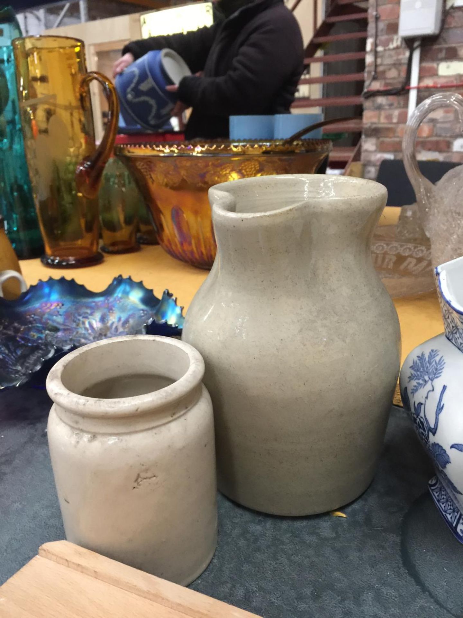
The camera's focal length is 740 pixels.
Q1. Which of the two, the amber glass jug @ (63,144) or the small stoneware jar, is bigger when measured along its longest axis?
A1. The amber glass jug

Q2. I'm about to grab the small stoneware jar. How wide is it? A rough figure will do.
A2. 10 cm

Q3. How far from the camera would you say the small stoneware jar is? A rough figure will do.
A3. 46 cm

